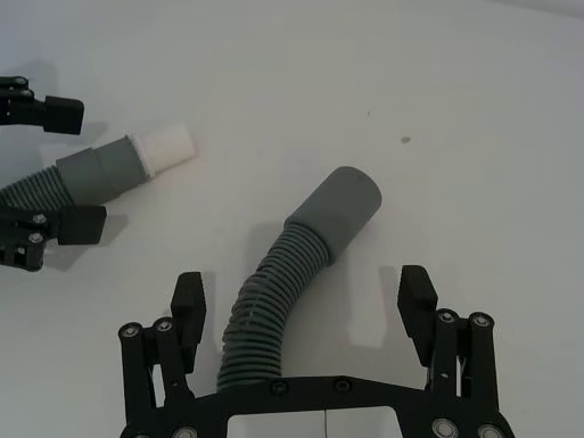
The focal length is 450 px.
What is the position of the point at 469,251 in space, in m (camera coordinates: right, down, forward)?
(0.085, 0.016, 0.215)

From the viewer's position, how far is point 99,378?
178mm

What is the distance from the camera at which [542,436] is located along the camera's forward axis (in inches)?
6.60

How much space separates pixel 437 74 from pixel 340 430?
249 millimetres

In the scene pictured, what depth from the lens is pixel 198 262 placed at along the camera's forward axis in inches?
8.29

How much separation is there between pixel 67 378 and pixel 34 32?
0.269 metres

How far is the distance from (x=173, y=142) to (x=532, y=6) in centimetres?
29.0

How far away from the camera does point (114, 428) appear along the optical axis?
6.59 inches

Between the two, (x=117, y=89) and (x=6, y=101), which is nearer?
(x=6, y=101)

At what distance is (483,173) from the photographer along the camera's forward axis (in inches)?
9.49

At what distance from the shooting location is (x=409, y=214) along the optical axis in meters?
0.231

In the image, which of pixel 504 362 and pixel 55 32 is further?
pixel 55 32

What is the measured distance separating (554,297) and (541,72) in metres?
0.159

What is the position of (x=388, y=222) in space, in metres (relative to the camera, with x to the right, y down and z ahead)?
(0.049, 0.002, 0.229)

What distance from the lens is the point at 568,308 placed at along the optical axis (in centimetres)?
19.7

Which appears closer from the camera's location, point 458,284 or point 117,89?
point 458,284

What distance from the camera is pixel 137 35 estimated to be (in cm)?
32.2

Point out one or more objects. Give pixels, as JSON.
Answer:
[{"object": "wide open socket cuff", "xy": [343, 201]}]
